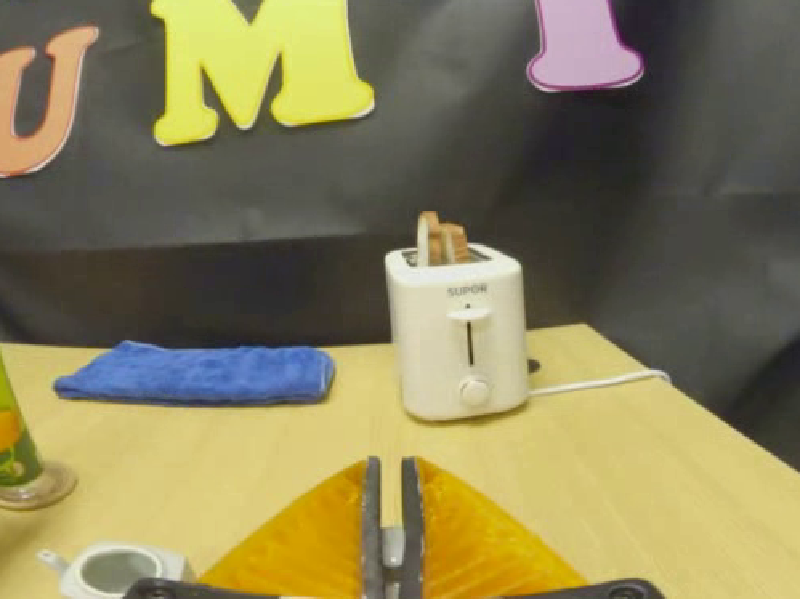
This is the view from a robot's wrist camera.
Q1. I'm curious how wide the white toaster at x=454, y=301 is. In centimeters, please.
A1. 12.4 centimeters

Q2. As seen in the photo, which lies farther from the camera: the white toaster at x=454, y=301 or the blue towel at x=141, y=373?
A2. the blue towel

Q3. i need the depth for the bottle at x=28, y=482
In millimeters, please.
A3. 274 millimeters

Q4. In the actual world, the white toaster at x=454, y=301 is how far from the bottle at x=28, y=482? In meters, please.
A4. 0.413 meters

